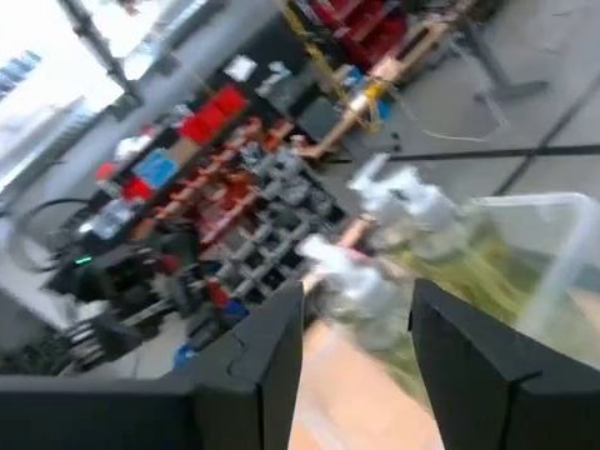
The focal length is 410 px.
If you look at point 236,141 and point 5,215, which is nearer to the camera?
point 236,141

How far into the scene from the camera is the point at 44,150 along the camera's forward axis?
14.315 ft

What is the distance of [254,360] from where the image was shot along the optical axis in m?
0.063

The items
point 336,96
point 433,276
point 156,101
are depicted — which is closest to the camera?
point 433,276

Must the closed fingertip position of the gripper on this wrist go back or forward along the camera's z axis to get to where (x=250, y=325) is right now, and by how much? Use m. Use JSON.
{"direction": "back", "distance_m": 0.032}

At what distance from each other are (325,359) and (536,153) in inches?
80.22

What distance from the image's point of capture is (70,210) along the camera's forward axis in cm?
477.5

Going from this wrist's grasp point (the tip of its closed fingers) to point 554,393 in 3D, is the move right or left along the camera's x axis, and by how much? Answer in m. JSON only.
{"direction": "right", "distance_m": 0.019}

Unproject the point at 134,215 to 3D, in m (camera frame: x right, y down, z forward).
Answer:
(-1.018, -0.057, 2.511)

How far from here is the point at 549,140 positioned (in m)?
2.106

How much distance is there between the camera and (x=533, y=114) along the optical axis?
7.911 ft

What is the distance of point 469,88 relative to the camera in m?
3.498

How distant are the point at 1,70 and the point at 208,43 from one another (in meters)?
2.014

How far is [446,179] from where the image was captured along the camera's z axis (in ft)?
8.752

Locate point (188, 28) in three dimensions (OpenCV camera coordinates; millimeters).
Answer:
(-1225, -2162, 4454)

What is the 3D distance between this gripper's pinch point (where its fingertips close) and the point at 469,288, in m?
0.200

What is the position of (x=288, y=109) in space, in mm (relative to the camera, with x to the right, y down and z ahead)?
(-65, -655, 2291)

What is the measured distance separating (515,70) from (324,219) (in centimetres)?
200.3

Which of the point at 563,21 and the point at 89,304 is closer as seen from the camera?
the point at 89,304

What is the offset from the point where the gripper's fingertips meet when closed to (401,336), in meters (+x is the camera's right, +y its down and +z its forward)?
(0.048, 0.050, 0.136)

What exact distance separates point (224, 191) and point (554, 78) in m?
2.227

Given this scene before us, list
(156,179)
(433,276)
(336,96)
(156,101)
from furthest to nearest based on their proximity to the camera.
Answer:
1. (156,101)
2. (336,96)
3. (156,179)
4. (433,276)

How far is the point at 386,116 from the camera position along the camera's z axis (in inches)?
160.21

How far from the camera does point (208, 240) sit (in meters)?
2.316

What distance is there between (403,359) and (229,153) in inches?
82.27

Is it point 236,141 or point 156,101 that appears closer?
point 236,141

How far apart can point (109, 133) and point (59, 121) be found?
0.484 m
